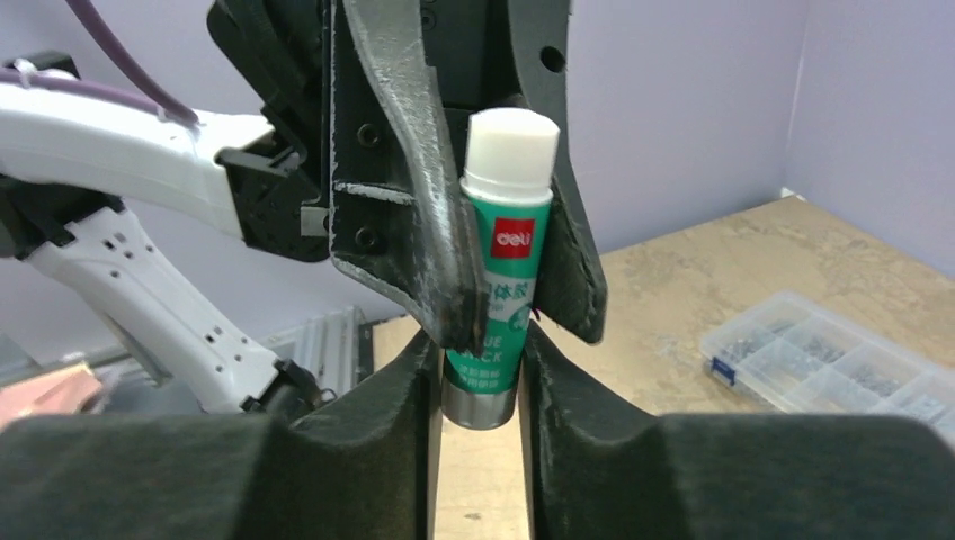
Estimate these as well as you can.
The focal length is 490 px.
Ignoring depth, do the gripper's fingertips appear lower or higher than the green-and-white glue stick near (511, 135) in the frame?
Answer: Lower.
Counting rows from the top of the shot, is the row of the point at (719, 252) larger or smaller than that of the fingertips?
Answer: Smaller.
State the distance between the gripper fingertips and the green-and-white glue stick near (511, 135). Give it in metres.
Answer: 0.078 metres.
